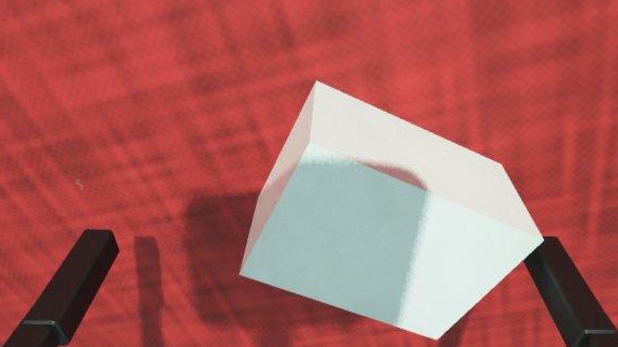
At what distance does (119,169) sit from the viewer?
0.439 feet

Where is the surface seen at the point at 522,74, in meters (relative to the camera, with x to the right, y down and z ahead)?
(0.056, -0.026, 0.109)

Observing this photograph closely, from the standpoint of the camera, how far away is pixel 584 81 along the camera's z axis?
10.9 centimetres

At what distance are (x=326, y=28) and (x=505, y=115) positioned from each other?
5.5 cm

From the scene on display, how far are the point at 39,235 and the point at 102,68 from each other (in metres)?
0.075

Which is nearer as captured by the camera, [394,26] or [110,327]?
[394,26]

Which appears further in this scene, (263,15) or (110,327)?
(110,327)

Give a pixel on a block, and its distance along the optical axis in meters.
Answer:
(385, 218), 0.098 meters

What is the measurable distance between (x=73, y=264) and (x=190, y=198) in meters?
0.044

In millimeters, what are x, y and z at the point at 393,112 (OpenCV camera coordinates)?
(24, -17, 117)

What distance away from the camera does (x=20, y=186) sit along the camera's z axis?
0.140 meters

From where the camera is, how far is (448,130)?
0.119 m

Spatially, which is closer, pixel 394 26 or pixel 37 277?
pixel 394 26

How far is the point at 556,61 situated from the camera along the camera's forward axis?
0.106 m

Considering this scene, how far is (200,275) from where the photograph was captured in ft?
0.527

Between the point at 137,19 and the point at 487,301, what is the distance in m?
0.151

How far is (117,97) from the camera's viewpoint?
0.119m

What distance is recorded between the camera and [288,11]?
103 millimetres
